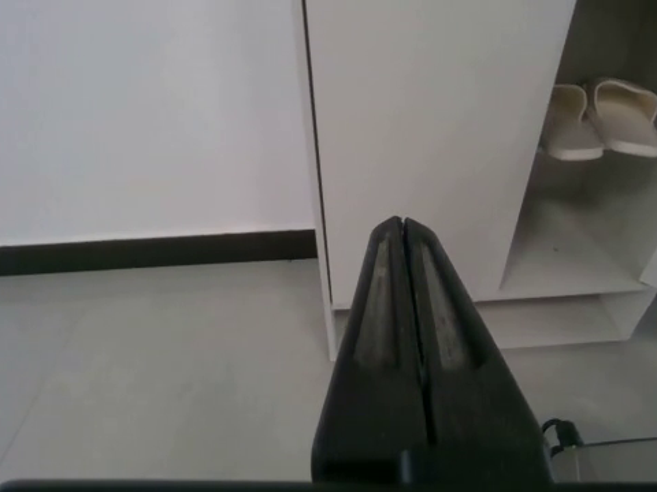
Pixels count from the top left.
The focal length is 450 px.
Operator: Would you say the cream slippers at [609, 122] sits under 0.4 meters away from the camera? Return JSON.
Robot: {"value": false}
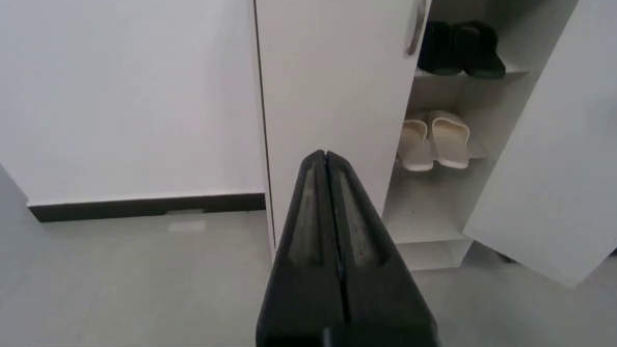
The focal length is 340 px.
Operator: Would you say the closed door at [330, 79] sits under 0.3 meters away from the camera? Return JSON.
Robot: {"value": false}
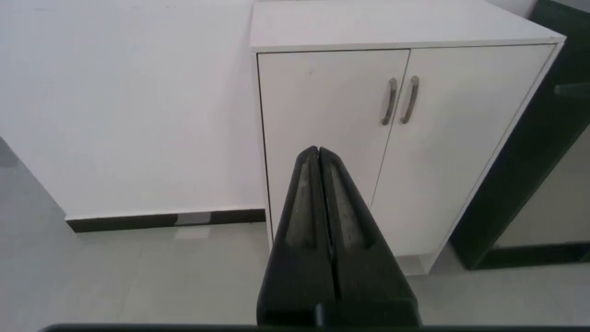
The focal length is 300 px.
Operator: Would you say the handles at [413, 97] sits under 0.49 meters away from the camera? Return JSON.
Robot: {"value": false}
